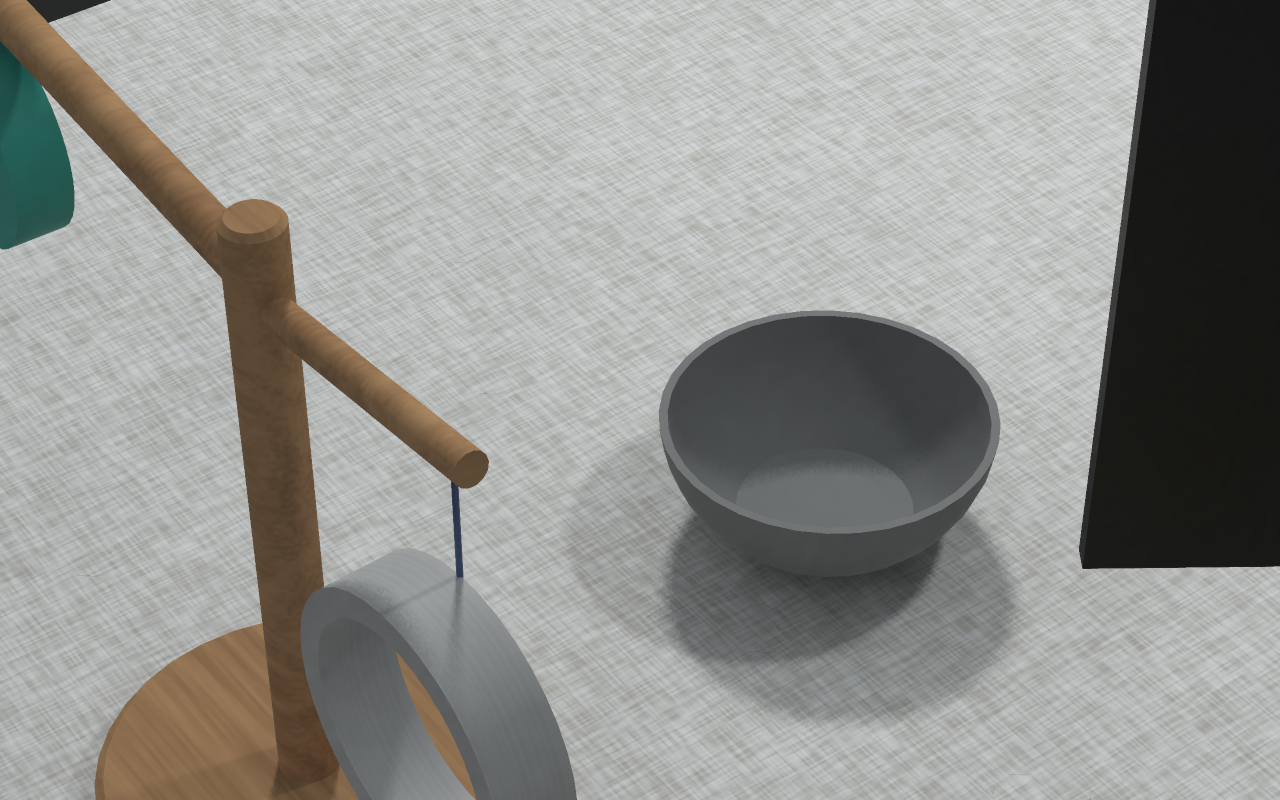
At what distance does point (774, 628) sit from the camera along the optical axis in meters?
0.99

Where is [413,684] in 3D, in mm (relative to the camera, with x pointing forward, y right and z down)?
(948, -72, 90)

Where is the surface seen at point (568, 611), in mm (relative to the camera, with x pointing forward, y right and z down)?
(993, -24, 70)

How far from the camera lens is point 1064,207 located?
1.16m

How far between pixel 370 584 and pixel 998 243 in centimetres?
44.1

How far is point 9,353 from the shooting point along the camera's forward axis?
1.10 m

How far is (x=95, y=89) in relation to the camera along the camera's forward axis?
2.776ft

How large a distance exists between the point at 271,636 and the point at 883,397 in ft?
0.87

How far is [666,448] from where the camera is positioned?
986mm

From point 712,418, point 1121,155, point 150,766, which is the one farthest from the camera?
point 1121,155

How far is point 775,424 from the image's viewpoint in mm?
1047

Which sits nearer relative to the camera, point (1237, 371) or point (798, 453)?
point (1237, 371)

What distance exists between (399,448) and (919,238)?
227 mm

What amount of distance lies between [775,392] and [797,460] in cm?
2.5

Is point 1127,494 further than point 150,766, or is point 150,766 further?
point 150,766

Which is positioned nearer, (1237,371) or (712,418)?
(1237,371)

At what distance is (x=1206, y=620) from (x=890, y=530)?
0.12 metres

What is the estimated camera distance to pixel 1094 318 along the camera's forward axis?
1.11 metres

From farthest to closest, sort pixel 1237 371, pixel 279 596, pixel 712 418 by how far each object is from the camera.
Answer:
1. pixel 712 418
2. pixel 279 596
3. pixel 1237 371

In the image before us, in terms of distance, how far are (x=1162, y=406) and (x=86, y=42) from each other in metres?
0.60

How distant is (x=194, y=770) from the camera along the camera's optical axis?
36.24 inches

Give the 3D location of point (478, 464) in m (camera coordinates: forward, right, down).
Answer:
(0.737, -0.040, 0.016)

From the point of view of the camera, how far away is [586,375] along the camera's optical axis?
1.09 meters
